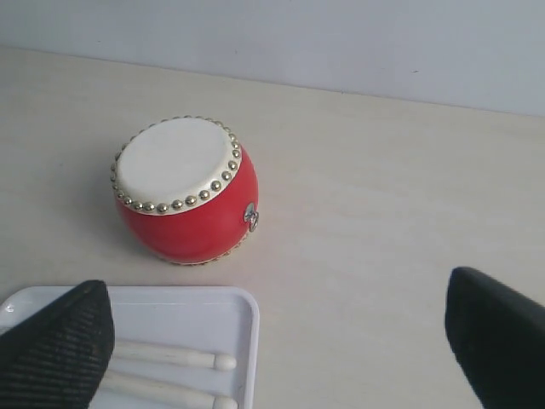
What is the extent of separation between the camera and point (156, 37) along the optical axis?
655mm

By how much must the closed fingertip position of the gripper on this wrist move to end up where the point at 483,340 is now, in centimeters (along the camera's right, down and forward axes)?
(4.9, 0.3, -1.8)

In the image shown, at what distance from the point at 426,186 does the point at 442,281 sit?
118mm

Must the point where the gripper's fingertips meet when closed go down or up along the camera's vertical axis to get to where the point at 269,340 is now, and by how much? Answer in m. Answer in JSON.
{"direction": "down", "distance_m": 0.103}

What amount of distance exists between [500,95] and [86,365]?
1.801 feet

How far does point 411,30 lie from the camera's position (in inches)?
19.57

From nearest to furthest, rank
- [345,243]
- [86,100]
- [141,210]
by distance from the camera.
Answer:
[141,210], [345,243], [86,100]

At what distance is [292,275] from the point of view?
1.362 feet

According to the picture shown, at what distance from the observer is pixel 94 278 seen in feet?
1.45

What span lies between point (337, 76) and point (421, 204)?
8.97 inches

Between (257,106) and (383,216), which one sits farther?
(257,106)

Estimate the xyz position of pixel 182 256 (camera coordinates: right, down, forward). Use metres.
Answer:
(-0.086, 0.066, 0.406)

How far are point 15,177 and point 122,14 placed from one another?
0.29 meters

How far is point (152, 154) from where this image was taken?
1.295ft

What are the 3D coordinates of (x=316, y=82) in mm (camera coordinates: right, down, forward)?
(65, -151, 605)

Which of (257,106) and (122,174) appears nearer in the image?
(122,174)

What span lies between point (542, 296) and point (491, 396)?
334mm

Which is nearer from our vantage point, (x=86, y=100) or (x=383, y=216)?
(x=383, y=216)

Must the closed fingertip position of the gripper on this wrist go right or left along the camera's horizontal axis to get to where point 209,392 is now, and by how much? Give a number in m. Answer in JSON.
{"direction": "left", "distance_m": 0.053}

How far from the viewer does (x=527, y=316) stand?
8.8 cm

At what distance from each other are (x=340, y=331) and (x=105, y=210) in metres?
0.31

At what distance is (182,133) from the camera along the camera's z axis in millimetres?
410

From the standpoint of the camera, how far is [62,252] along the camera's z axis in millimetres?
468

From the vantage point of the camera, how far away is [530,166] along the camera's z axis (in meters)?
0.47

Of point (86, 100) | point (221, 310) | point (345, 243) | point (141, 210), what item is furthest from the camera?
point (86, 100)

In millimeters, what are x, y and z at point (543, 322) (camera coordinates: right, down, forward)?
(55, 27, 85)

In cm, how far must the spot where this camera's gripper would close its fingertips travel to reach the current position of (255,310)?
27.7
